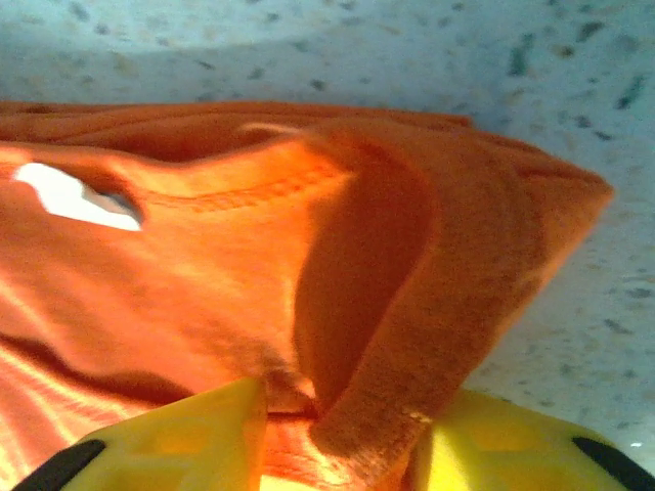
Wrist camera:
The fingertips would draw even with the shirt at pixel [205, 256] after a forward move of 0.01 meters.
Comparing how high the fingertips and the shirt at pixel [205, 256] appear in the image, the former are lower.
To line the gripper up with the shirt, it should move 0.03 meters to the left and 0.03 meters up.
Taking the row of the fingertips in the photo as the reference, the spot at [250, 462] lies below it.
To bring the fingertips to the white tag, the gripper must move 0.06 meters to the left, 0.05 meters up and 0.01 meters forward.
